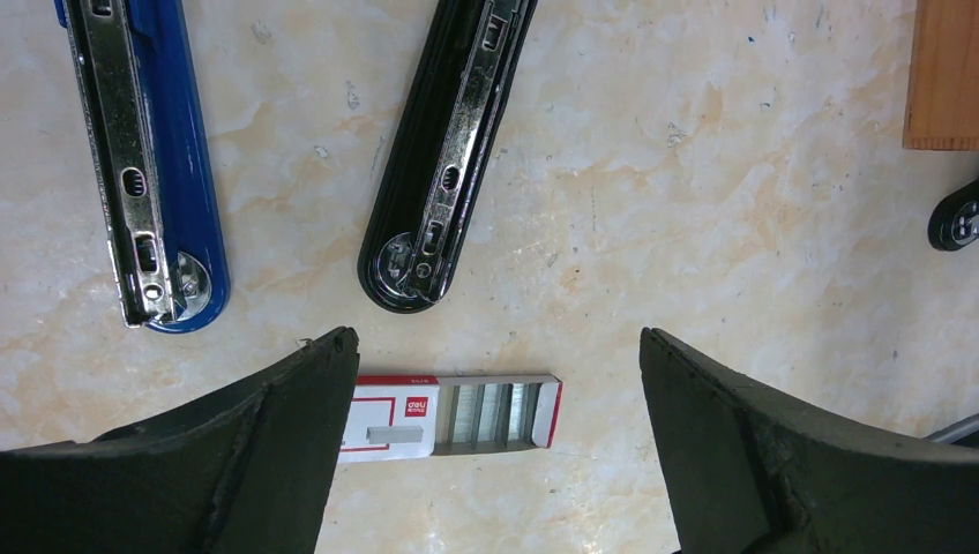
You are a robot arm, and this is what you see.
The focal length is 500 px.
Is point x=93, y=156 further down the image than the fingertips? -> no
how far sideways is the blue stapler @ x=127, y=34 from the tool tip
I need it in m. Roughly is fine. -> 0.11 metres left
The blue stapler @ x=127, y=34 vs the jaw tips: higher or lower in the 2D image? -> higher
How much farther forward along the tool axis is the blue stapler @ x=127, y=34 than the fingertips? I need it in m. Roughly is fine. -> around 0.07 metres
